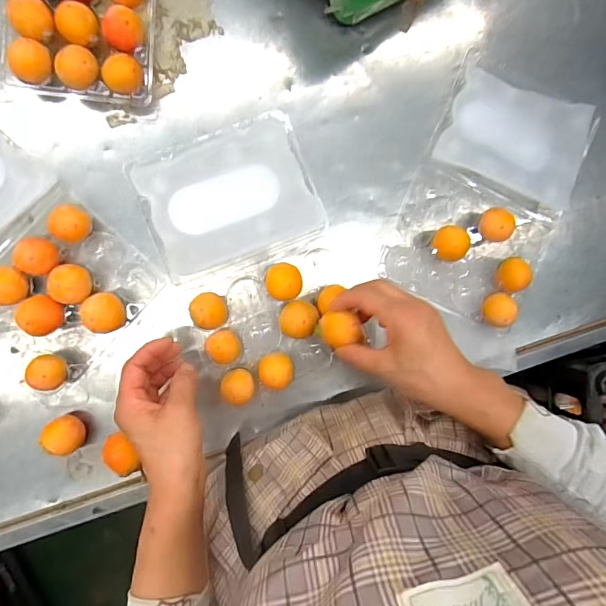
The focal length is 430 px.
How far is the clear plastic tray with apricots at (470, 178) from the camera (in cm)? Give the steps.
Endpoints: (543, 93), (447, 314)
True size ≈ 29.2 cm
Size in pixels = √((543 − 447)² + (314 − 93)²) = 241 px
Distance = focal length × true size ÷ size in pixels = 430 × 29.2 ÷ 241 = 52.1 cm
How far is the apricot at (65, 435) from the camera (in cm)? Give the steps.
Endpoints: (39, 435), (87, 435)
True size ≈ 5.3 cm
Size in pixels = 87 − 39 = 48 px
Distance = focal length × true size ÷ size in pixels = 430 × 5.3 ÷ 48 = 47.5 cm
